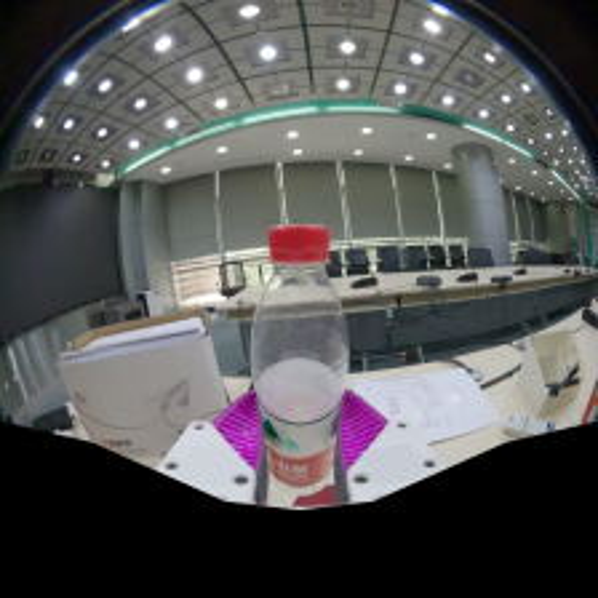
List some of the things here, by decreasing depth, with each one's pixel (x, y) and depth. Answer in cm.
black office chair: [436, 254]; 499.5 cm
black office chair: [457, 254]; 493.4 cm
black office chair: [356, 260]; 485.1 cm
black office chair: [388, 260]; 472.6 cm
black office chair: [230, 273]; 468.5 cm
black office chair: [415, 254]; 467.6 cm
black office chair: [476, 257]; 254.8 cm
white paper sheet: [449, 404]; 35.8 cm
white cardboard box: [134, 404]; 26.7 cm

